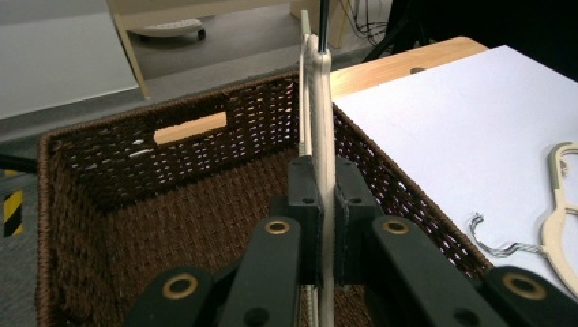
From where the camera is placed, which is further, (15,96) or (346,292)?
(15,96)

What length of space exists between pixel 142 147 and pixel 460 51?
0.72 metres

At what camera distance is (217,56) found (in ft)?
5.50

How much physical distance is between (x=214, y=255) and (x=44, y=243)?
15.1 cm

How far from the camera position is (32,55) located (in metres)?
1.04

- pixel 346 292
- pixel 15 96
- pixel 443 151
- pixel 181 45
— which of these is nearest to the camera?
pixel 346 292

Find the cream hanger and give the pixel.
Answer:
(322,102)

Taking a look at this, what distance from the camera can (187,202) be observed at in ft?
1.15

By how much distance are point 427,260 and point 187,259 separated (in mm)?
290

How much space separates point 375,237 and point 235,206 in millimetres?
295

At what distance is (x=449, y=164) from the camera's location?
0.43m

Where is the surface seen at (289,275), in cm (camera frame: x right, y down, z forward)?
(0.0, 2.1, 5.6)

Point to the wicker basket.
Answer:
[171, 218]

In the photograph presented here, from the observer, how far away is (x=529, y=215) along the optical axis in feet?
1.24

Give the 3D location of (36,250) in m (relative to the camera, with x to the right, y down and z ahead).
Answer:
(-0.758, 0.259, 0.878)

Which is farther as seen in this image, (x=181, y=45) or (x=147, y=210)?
(x=181, y=45)

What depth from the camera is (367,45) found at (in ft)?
6.19

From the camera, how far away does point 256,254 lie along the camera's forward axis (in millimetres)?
62

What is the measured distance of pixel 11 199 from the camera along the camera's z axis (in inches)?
38.58
